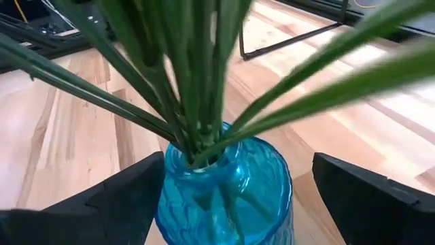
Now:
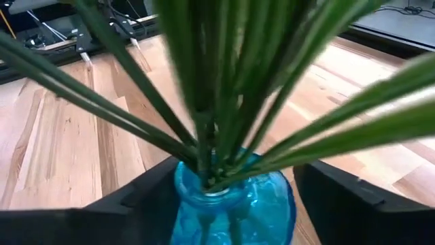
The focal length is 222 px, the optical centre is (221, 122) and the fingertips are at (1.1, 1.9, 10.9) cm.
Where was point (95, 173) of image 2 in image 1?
[113, 157]
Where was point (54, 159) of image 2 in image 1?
[73, 141]
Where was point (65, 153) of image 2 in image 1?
[84, 136]
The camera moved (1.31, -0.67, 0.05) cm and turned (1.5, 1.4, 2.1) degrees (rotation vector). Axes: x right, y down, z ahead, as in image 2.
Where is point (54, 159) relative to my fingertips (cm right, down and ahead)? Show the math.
Match in image 1: (73, 141)
Lens distortion: small, but there's too little parallax to triangulate reliably
Depth ≈ 25.7 cm
Right of the camera ≈ -19.7 cm
Down from the camera ≈ 4.3 cm
Offset = (right, down, depth) − fingertips = (-19.7, 4.3, 25.7) − (1.1, 1.9, 10.9) = (-20.8, 2.4, 14.8) cm
Would the fingertips close on that exact spot? no
